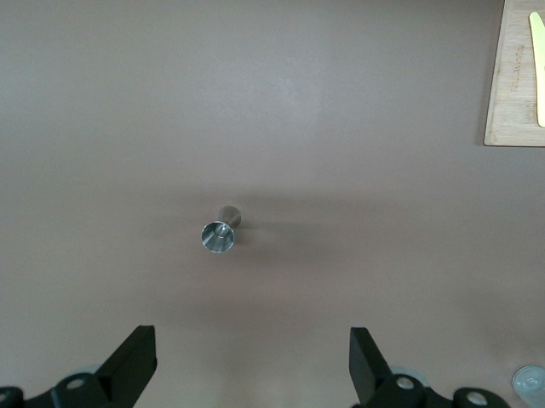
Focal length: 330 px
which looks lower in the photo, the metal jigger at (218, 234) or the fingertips the fingertips
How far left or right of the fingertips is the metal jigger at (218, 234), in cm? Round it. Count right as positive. -7
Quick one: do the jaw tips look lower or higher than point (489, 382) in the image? higher
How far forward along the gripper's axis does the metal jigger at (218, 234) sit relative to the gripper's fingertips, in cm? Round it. 32
